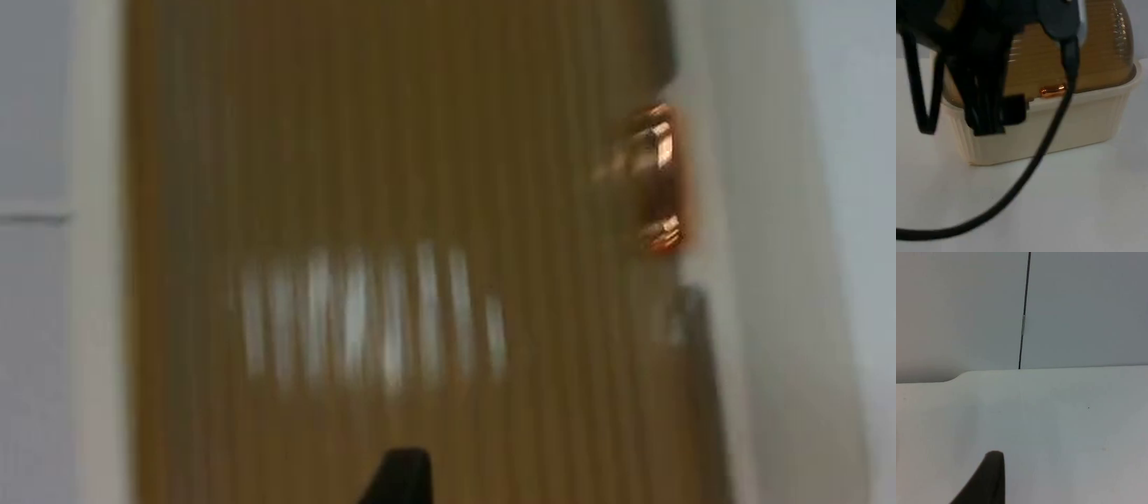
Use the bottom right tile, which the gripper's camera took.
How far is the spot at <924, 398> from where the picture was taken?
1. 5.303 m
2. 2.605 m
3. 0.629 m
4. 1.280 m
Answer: 3
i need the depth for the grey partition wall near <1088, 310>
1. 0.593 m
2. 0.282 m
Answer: 1
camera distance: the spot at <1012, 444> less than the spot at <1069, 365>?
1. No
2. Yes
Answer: 2
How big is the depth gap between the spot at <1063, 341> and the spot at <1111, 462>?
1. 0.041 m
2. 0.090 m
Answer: 2
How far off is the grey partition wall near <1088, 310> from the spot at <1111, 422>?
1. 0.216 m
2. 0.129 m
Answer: 1
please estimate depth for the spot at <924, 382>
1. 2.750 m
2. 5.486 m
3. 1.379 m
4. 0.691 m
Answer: 4
